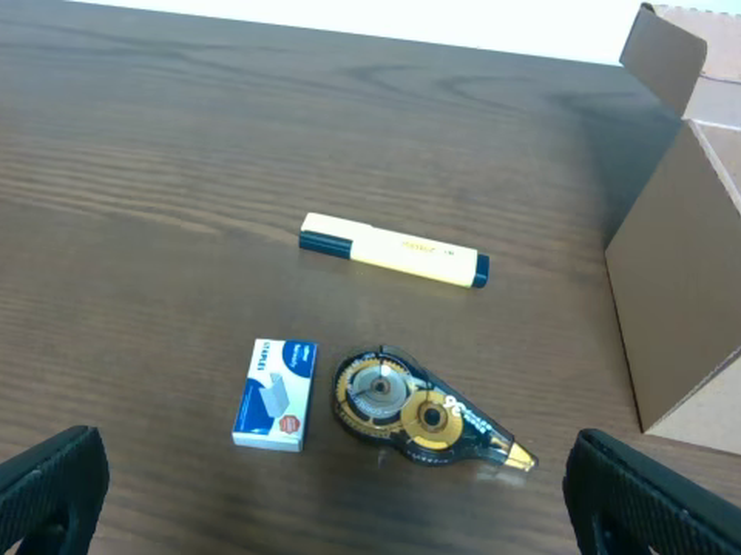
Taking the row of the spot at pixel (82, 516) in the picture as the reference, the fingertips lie above it.
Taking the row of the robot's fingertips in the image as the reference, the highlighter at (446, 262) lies above it.
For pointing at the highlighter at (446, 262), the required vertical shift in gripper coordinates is down.
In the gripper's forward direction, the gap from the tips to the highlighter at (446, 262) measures 20.4 cm.
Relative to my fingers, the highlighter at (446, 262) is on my right.
